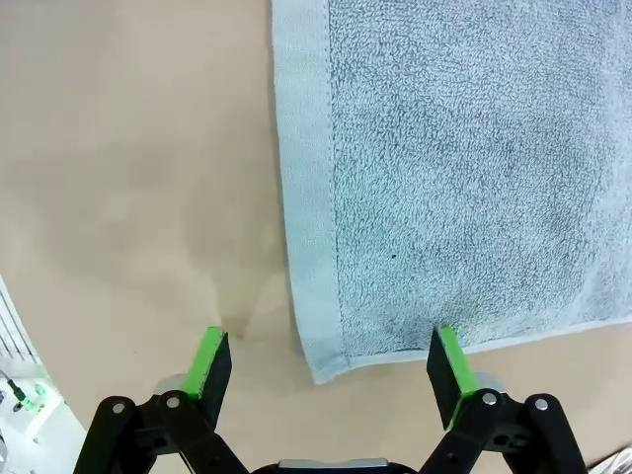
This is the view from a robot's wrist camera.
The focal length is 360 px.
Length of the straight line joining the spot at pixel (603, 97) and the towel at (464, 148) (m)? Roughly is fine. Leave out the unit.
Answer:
0.07
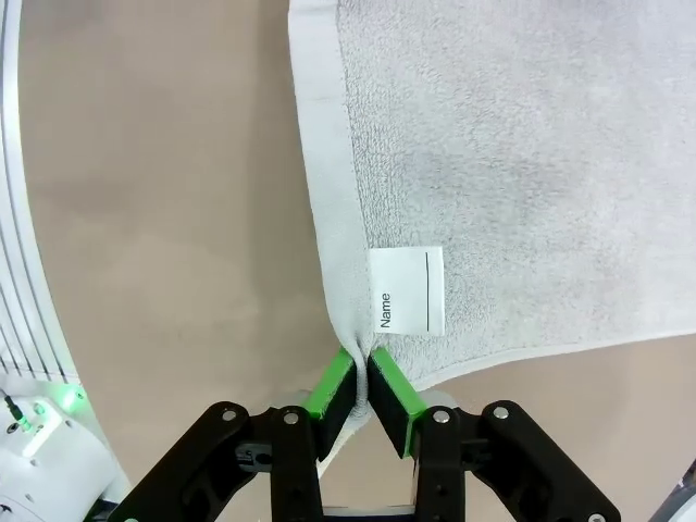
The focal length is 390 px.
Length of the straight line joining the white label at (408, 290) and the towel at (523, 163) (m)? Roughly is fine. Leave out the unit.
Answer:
0.08
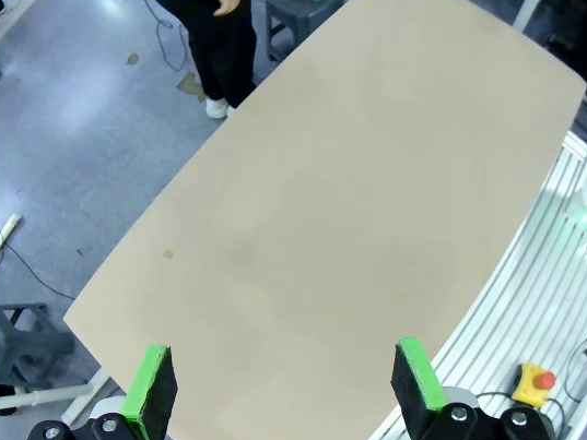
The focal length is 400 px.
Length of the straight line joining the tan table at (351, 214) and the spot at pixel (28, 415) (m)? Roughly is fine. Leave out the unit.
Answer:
1.96
